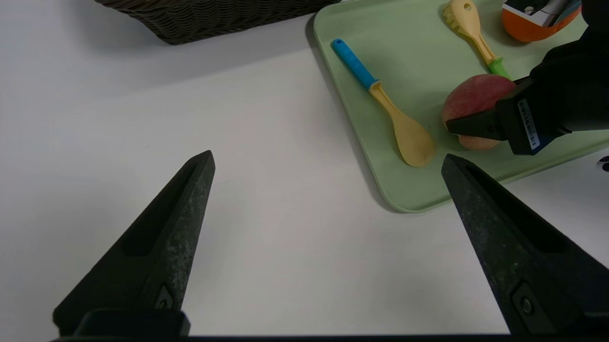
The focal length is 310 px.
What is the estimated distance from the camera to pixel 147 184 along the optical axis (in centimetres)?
30.7

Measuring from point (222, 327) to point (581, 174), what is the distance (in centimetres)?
41.9

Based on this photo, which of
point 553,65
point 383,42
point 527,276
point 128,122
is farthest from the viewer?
point 383,42

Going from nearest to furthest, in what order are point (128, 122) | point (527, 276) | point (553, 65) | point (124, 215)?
point (527, 276) → point (553, 65) → point (124, 215) → point (128, 122)

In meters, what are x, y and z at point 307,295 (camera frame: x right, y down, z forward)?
(0.003, 0.115, 0.287)

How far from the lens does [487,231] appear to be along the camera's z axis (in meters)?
0.095

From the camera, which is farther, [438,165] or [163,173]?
[438,165]

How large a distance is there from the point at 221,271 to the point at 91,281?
9.17 inches

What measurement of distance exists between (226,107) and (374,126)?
0.544 ft

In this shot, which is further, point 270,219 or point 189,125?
point 189,125

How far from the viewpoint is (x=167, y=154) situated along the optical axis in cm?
31.8

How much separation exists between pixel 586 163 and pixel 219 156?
417 millimetres

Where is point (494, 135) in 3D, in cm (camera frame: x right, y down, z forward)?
(16.7, -3.3, 26.8)

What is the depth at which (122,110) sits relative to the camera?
12.93 inches

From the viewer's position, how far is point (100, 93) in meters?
0.333

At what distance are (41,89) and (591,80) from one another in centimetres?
50.0

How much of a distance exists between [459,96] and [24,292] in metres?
0.445

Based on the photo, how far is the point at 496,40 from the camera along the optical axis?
392 millimetres

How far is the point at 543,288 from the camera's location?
0.235ft

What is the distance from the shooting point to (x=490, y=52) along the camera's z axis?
14.73 inches

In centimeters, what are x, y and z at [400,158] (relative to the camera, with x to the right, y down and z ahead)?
(10.5, -1.6, 33.2)

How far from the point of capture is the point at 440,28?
1.283 feet

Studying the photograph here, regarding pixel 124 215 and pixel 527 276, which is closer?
pixel 527 276
